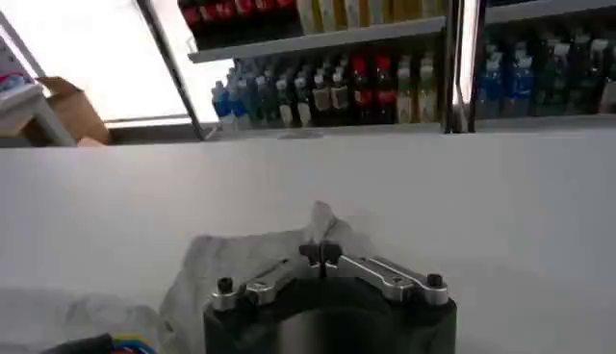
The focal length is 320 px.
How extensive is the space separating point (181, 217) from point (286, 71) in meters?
1.038

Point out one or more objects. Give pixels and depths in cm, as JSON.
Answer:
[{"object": "cloth", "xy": [241, 260], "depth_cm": 23.3}]

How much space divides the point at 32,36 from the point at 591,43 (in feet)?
10.266

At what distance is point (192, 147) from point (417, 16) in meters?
0.807

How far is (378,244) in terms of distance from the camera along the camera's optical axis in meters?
0.229

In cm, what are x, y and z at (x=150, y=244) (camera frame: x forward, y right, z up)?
(28.2, -14.3, -5.5)

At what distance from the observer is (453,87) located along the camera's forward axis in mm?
918

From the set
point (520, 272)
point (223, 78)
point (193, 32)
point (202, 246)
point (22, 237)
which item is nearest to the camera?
point (520, 272)

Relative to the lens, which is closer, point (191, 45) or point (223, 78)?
point (191, 45)

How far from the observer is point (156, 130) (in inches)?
94.21

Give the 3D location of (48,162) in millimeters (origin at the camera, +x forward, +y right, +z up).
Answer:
(483, -403, 32)

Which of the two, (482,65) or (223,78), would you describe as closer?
(482,65)

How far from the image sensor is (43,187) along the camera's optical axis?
41.9cm

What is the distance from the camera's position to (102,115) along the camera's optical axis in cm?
251.6

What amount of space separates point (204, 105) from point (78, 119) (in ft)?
2.941

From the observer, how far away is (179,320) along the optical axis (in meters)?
0.211

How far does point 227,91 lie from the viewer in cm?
126.7

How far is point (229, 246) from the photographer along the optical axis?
25.3 centimetres
